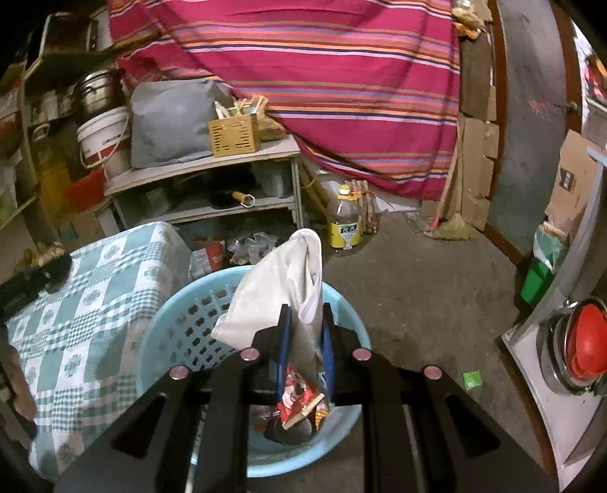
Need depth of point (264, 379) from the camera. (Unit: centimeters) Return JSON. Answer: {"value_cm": 6.7}
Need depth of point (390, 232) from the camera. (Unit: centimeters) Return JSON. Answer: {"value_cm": 126.9}
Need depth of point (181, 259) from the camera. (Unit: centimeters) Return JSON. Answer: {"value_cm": 47.5}
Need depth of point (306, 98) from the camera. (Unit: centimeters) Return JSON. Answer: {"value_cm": 87.1}
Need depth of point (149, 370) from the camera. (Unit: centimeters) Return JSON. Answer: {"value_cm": 18.2}
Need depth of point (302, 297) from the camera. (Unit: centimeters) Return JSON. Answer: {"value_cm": 12.9}
